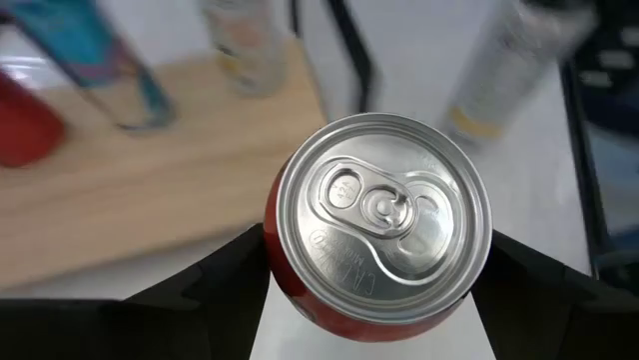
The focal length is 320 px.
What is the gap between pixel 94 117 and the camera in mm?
305

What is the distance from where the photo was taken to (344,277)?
0.08 m

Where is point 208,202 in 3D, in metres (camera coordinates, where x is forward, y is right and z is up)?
(0.264, -0.093, -0.016)

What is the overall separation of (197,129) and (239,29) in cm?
10.3

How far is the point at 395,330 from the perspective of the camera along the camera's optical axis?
79 mm

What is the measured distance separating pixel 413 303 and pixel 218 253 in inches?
1.96

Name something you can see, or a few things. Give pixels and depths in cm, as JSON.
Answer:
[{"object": "red can", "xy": [379, 225], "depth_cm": 8.2}]

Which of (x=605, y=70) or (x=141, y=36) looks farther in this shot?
(x=605, y=70)

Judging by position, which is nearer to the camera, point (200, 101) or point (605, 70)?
point (200, 101)

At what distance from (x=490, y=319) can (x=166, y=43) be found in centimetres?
46.3

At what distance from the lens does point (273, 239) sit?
0.09 m

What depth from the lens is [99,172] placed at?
278 mm

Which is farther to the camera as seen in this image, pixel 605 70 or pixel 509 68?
pixel 605 70

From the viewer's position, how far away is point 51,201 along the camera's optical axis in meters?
0.27

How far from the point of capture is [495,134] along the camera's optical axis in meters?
0.30

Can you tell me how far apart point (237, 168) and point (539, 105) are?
0.33 m

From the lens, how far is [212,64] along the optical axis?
12.97 inches

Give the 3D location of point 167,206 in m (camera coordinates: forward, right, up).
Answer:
(0.262, -0.127, -0.019)
